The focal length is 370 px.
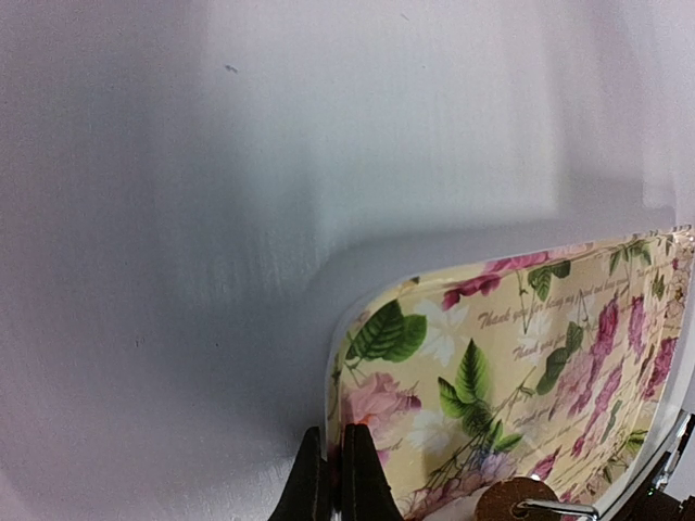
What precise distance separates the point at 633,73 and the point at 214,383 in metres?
0.248

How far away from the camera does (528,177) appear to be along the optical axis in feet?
0.372

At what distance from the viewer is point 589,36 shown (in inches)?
4.88

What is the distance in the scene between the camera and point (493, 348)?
0.113 metres

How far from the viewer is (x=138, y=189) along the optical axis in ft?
0.224

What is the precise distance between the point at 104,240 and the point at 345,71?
0.067 m

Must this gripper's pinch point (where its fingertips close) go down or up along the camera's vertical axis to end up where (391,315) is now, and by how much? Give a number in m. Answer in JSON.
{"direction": "up", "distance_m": 0.036}

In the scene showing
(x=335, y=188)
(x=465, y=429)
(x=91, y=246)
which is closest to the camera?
(x=91, y=246)

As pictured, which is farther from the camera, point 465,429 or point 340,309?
point 465,429

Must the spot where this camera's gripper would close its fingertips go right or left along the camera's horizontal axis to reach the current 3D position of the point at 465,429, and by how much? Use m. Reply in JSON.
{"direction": "right", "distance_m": 0.044}

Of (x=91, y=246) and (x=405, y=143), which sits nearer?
(x=91, y=246)

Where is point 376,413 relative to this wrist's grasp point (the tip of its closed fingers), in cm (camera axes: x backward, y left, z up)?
(-0.4, -1.0, 0.7)

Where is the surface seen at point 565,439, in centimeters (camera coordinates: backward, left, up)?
(-15.3, -12.0, -9.8)

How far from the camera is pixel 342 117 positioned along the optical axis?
84 mm

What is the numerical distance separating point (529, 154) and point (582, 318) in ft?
0.257

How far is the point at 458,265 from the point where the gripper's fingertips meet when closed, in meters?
0.061

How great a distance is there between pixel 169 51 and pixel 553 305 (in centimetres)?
14.6

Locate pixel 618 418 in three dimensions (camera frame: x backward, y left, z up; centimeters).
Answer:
(-19.1, -19.7, -11.6)

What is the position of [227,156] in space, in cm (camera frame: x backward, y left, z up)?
(-7.5, 2.4, 2.1)

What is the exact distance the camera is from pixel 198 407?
80mm

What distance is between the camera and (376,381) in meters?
0.096

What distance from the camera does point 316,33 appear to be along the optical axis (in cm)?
7.8

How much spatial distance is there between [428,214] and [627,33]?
7.51 inches

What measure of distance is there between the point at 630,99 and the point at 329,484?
22.4 centimetres

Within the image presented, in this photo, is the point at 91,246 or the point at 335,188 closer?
the point at 91,246

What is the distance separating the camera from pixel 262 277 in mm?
82

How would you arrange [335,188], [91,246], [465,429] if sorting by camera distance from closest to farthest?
1. [91,246]
2. [335,188]
3. [465,429]
